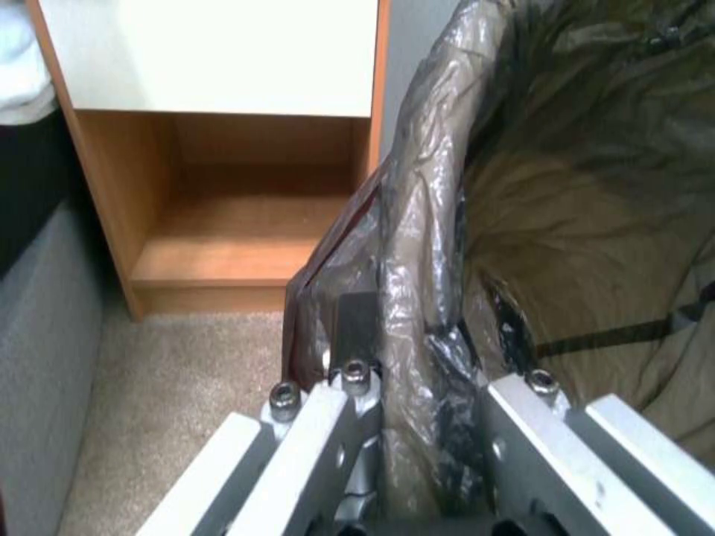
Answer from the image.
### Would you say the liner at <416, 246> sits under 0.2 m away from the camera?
Yes.

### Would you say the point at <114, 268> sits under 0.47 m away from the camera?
No.

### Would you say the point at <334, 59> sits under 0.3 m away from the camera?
No.

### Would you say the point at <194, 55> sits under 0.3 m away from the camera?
No.

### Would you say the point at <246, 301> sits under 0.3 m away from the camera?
No.

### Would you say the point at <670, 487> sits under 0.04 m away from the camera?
No.

